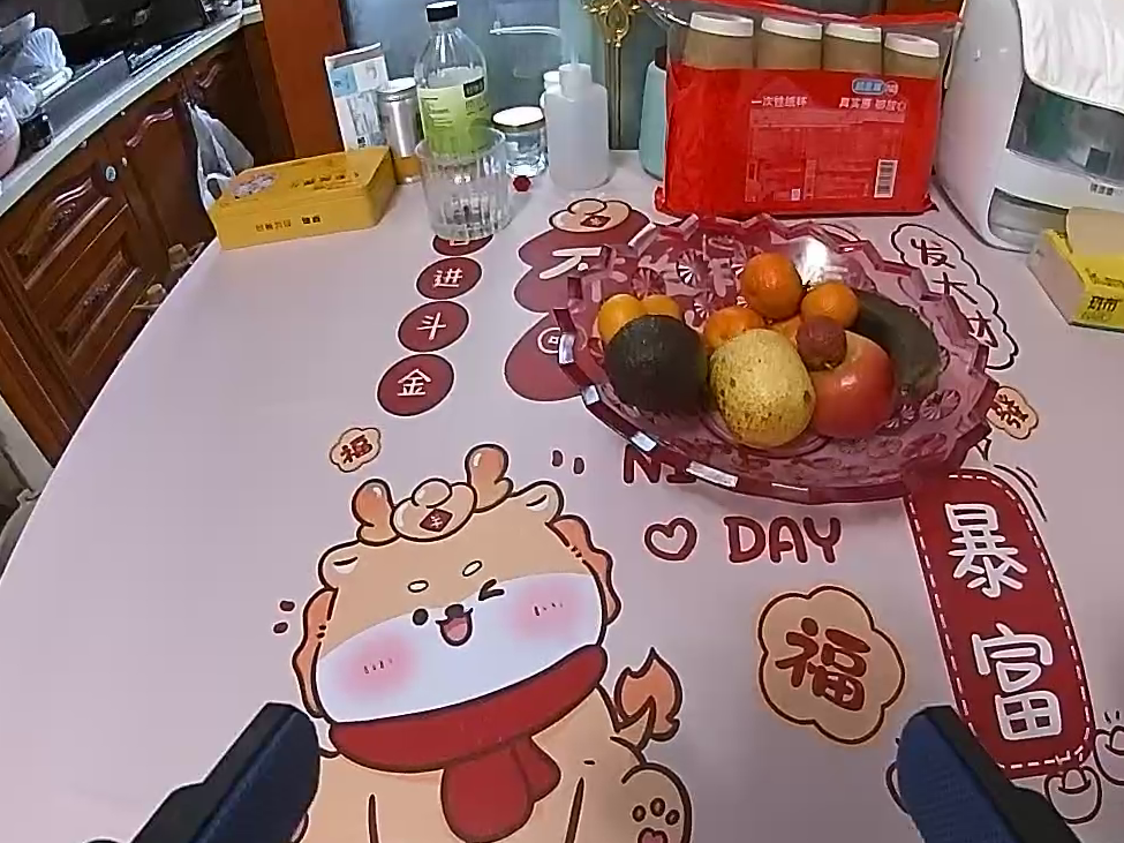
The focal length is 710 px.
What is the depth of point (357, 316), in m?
0.543
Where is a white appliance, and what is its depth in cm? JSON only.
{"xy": [1068, 103], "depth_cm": 46.9}
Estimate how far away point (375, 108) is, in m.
0.671
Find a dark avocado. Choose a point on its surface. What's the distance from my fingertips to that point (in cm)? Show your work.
Where the fingertips would meet: at (598, 698), depth ≈ 13.1 cm
Dark avocado: at (651, 358), depth ≈ 38.4 cm
Forward = object depth − fingertip depth = 38.4 − 13.1 = 25.3 cm
Right of the fingertips ≈ 2.9 cm
Down from the fingertips ≈ -12.0 cm
Straight-line distance = √(forward² + right² + down²) = √(25.3² + 2.9² + (-12.0)²) = 28.2 cm
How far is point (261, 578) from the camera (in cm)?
39.1
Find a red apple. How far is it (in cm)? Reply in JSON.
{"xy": [857, 394], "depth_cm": 40.3}
